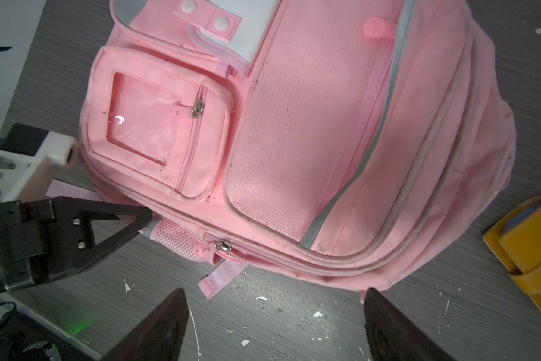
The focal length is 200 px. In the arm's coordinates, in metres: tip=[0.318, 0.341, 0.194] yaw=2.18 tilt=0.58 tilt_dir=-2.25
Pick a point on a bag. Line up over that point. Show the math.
Bag: at (306, 129)
Spot straight below the gripper: (291, 255)
Gap right in the picture ~ 0.014 m
Gap up in the picture ~ 0.093 m
Picture right, in the arm's axes = (cos(yaw), sin(yaw)) = (cos(2.18), sin(2.18)) = (-0.572, 0.820)
Picture up, in the arm's axes = (-sin(yaw), cos(yaw)) = (-0.820, -0.572)
Move = gap right * picture right + gap up * picture up = 0.014 * (-0.572, 0.820) + 0.093 * (-0.820, -0.572) = (-0.084, -0.042) m
New position = tip + move = (0.318, 0.341) + (-0.084, -0.042) = (0.234, 0.299) m
Length of the move = sqrt((-0.084)**2 + (-0.042)**2) = 0.094 m
Already lined up (within 0.02 m)? 0.094 >= 0.02, so no
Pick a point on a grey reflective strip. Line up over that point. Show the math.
Grey reflective strip: at (408, 11)
Spot straight below the gripper: (291, 255)
Gap right in the picture ~ 0.082 m
Gap up in the picture ~ 0.158 m
Picture right, in the arm's axes = (cos(yaw), sin(yaw)) = (cos(2.18), sin(2.18)) = (-0.572, 0.820)
Picture up, in the arm's axes = (-sin(yaw), cos(yaw)) = (-0.820, -0.572)
Move = gap right * picture right + gap up * picture up = 0.082 * (-0.572, 0.820) + 0.158 * (-0.820, -0.572) = (-0.176, -0.023) m
New position = tip + move = (0.318, 0.341) + (-0.176, -0.023) = (0.142, 0.318) m
Length of the move = sqrt((-0.176)**2 + (-0.023)**2) = 0.177 m
Already lined up (within 0.02 m)? 0.177 >= 0.02, so no
